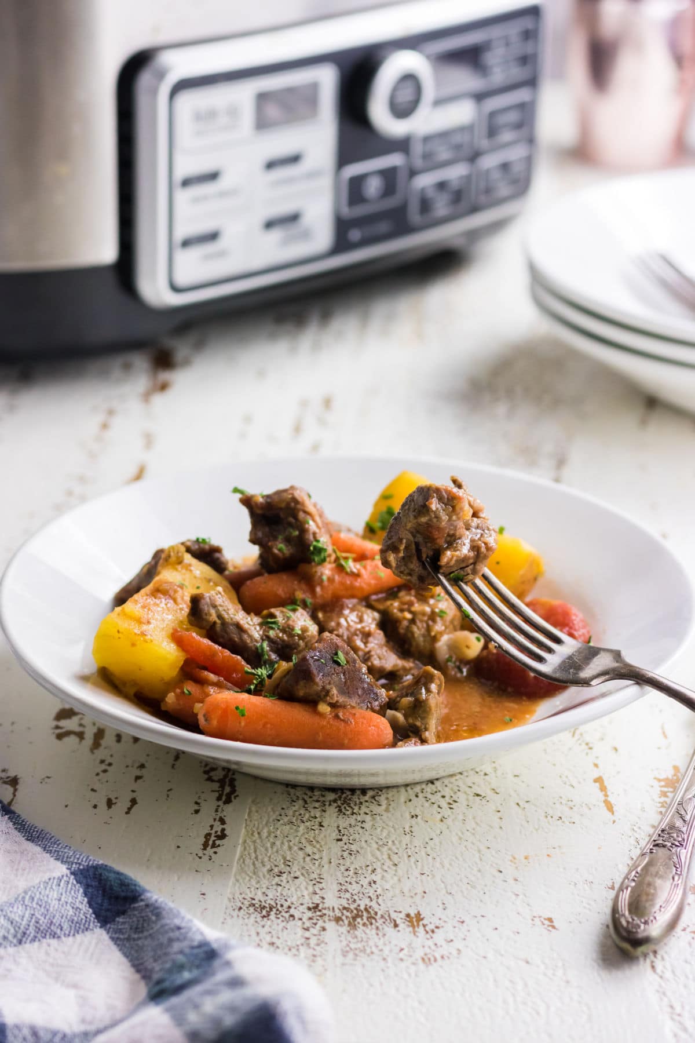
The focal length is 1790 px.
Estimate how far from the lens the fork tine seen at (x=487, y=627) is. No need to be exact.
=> 0.56 metres
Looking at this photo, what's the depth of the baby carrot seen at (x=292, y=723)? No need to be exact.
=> 0.53 metres
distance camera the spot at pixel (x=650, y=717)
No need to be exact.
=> 0.60 metres
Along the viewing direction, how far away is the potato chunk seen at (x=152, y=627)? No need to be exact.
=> 0.56 metres
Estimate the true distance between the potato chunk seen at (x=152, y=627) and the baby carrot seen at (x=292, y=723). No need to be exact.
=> 0.06 metres
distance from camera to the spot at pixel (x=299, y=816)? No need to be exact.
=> 0.54 metres
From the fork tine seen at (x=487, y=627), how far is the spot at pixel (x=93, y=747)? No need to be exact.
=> 0.13 metres
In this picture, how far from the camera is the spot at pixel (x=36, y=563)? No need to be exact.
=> 0.59 metres
